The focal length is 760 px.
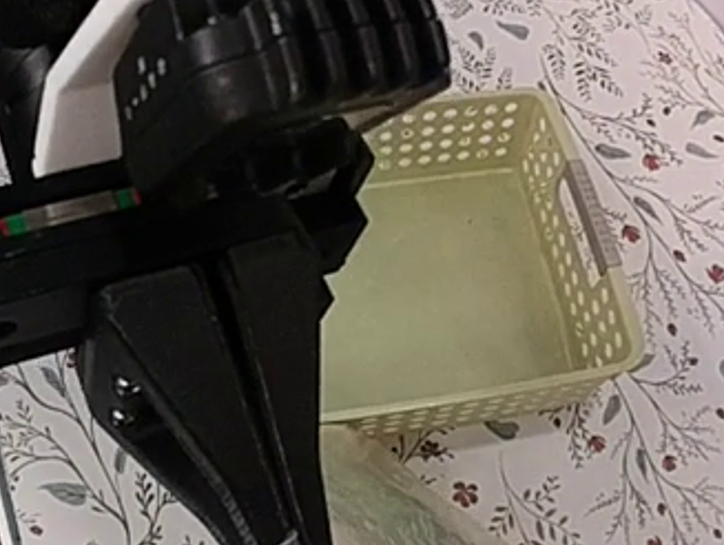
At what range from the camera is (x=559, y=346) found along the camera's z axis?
50.1cm

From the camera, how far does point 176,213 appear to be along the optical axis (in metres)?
0.15

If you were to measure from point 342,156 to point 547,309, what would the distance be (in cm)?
37.0

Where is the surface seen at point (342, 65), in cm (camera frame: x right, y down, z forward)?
(-0.2, -2.4, 8.6)

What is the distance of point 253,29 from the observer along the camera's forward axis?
0.08 metres

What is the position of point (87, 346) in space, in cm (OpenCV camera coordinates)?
(-5.8, 1.6, 15.3)

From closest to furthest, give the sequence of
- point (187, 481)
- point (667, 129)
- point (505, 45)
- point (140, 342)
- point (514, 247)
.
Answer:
point (140, 342) < point (187, 481) < point (514, 247) < point (667, 129) < point (505, 45)

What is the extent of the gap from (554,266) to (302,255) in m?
0.39

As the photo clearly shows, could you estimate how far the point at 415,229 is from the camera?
54.3 centimetres

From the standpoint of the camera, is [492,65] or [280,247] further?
[492,65]

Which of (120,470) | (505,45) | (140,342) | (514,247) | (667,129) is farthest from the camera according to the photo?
(505,45)

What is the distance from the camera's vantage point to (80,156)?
14.0 cm

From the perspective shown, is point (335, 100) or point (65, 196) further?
point (65, 196)

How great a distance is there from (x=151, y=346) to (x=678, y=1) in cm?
70.8

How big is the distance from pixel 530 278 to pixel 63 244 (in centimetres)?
42.8

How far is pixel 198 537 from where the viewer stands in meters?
0.43

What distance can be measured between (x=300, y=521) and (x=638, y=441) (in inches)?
15.17

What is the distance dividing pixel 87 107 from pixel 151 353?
0.05 meters

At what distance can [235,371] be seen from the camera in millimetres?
144

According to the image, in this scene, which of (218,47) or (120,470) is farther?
(120,470)

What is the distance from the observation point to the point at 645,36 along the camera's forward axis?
651 mm

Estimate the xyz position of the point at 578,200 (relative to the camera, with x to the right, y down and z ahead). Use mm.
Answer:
(138, -44, 464)

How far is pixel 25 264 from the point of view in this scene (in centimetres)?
13.1
